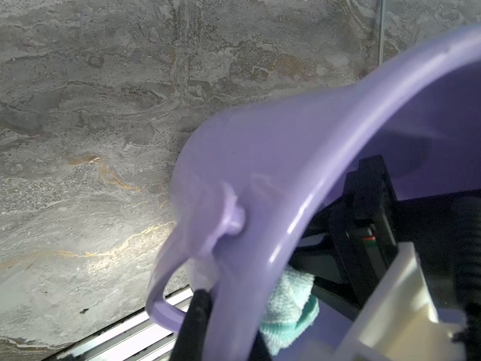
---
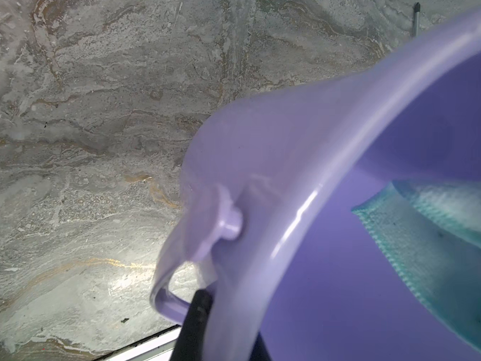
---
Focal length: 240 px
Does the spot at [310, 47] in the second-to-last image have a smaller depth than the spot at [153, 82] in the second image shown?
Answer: no
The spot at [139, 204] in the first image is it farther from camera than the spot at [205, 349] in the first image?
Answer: yes
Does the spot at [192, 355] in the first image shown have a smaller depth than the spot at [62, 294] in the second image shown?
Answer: yes
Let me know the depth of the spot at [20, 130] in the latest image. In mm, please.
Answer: ~214 millimetres
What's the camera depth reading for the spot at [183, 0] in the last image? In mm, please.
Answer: ~253 millimetres
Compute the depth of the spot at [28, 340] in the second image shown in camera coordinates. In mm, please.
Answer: ~225 millimetres
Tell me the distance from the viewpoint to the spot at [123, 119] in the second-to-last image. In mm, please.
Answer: ~223 millimetres
